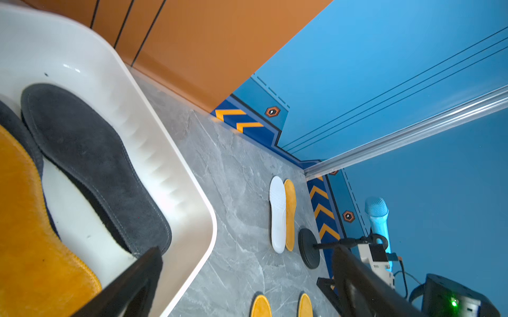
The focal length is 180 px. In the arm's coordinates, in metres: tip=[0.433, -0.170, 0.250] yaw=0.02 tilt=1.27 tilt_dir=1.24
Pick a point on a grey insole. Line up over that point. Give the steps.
Grey insole: pixel (90, 164)
Spot straight below the gripper: (111, 280)
Offset right in the image: about -0.076 m
Offset up in the image: about 0.113 m
Image right, in the arm's axes = (cos(yaw), sin(yaw)) = (cos(0.02), sin(0.02)) = (1.000, 0.020)
Image up, in the arm's axes = (-sin(yaw), cos(yaw)) = (-0.020, 1.000)
Move = offset right * image right + offset up * image up = -0.076 * (1.000, 0.020) + 0.113 * (-0.020, 1.000) = (-0.078, 0.111) m
New position = tip + move = (0.433, -0.170) + (-0.078, 0.111) = (0.355, -0.059) m
Length of the move = sqrt((-0.078)^2 + 0.111^2) = 0.136 m
Lined up before the move (within 0.02 m)? 0.136 >= 0.02, so no
